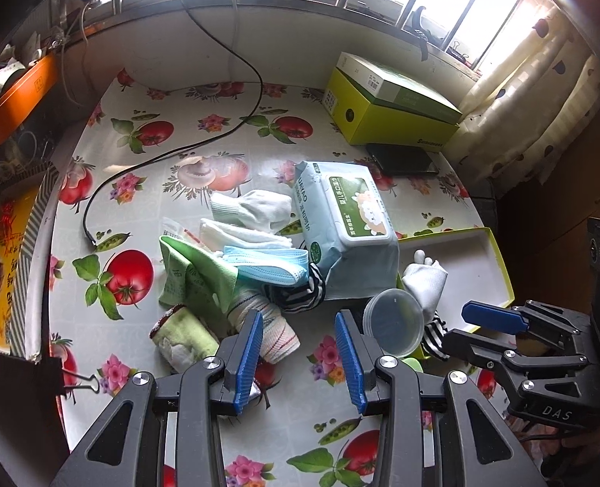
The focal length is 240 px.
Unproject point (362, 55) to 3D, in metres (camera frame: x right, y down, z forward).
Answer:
(0.135, -0.406, 0.386)

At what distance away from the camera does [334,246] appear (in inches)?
9.25

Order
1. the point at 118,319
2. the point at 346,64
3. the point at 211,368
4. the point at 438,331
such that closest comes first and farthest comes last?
1. the point at 211,368
2. the point at 118,319
3. the point at 438,331
4. the point at 346,64

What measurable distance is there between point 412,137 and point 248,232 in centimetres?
39.9

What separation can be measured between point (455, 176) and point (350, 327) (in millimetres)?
540

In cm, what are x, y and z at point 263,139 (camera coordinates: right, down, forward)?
(-5.9, -17.1, 36.6)

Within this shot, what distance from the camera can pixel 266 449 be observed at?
182mm

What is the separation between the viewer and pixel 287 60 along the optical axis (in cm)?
39.0

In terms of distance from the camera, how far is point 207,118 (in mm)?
366

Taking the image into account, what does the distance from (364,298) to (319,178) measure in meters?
0.148

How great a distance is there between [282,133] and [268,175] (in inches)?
4.16

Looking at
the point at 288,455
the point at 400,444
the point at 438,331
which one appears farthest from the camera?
the point at 438,331

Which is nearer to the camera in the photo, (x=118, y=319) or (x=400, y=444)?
(x=400, y=444)

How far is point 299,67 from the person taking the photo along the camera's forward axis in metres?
0.410

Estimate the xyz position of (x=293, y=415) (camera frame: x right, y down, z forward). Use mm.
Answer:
(-7, 180, 206)

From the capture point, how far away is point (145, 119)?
331mm

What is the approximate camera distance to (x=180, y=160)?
1.025ft

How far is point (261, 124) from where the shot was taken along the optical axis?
383mm

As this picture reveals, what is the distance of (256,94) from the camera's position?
0.428m

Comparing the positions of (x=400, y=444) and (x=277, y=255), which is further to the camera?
(x=277, y=255)

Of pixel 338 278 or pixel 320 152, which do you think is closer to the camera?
pixel 338 278

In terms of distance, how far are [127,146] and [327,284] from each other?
0.380 metres

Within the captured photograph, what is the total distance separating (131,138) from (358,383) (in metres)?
0.449
